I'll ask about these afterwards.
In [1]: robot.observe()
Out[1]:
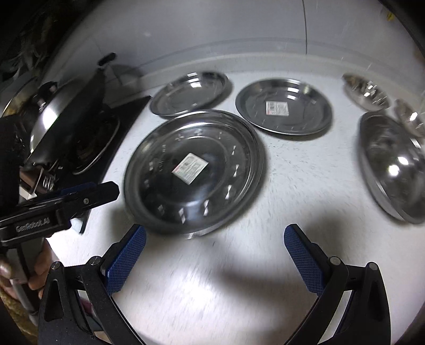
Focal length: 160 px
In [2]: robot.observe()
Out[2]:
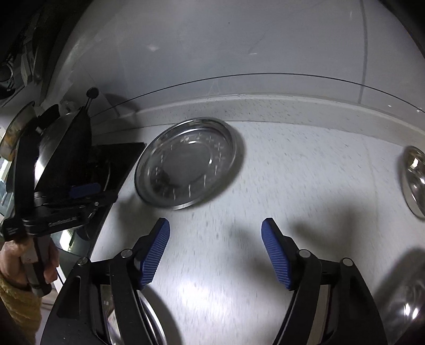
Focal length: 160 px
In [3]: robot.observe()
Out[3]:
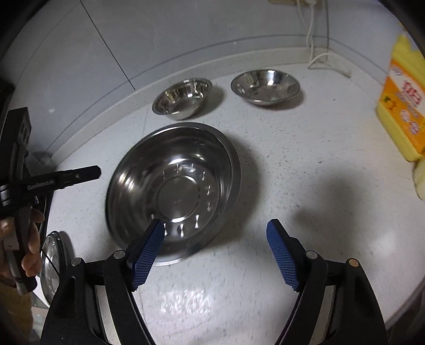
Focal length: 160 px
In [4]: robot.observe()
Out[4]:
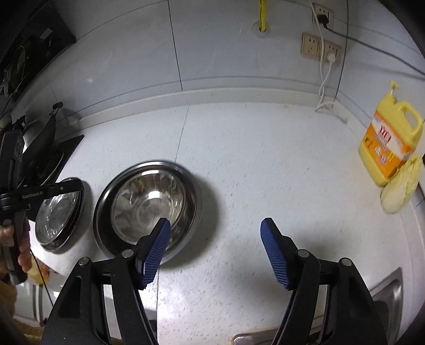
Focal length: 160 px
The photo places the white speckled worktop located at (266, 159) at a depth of 32 cm.
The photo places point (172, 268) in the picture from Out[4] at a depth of 20 cm.
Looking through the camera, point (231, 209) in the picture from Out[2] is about 20 cm away.
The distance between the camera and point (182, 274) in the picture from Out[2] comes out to 17 cm.
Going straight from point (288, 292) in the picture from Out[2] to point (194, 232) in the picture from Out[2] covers 13 cm.
